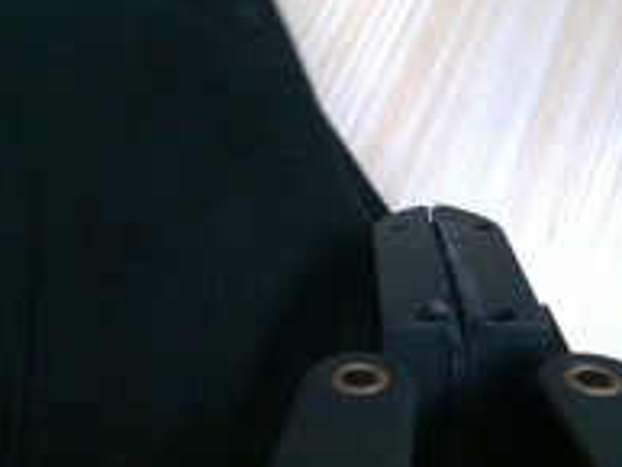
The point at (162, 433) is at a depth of 9.2 cm.
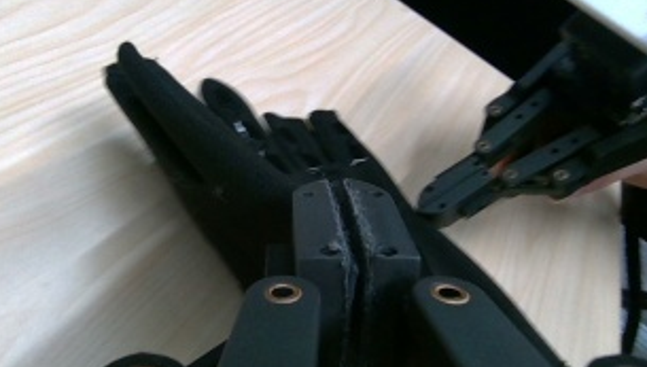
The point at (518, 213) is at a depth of 31.4 cm.
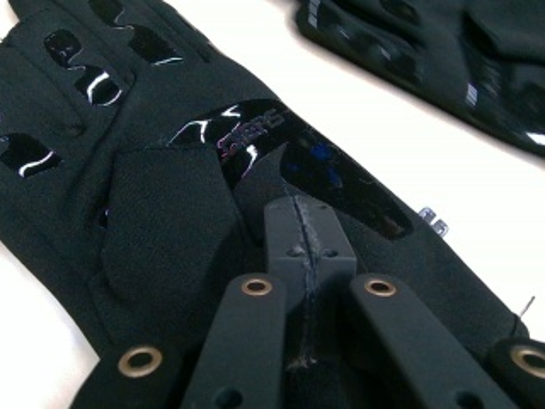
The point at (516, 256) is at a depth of 13.8 cm.
